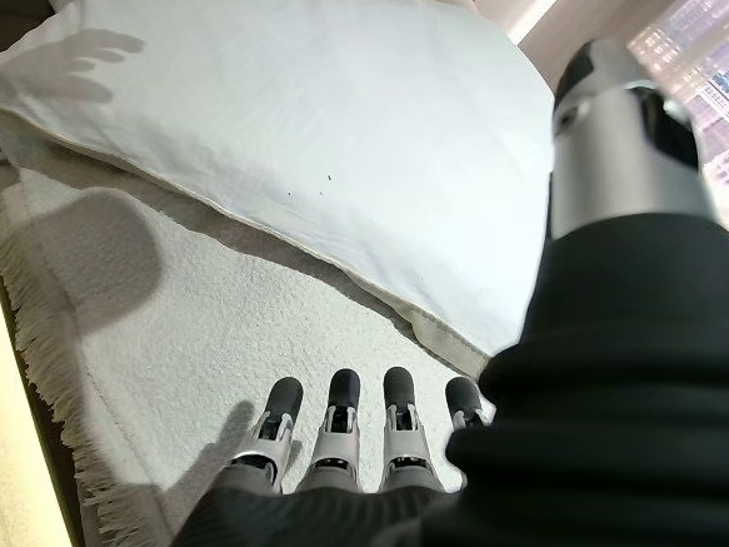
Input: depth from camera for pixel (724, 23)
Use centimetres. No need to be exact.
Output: 218
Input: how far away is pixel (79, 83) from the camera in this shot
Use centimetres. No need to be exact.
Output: 37
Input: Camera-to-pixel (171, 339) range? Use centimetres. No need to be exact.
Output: 33
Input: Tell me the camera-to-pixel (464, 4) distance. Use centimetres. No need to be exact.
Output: 162
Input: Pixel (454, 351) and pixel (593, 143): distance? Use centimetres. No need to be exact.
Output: 31
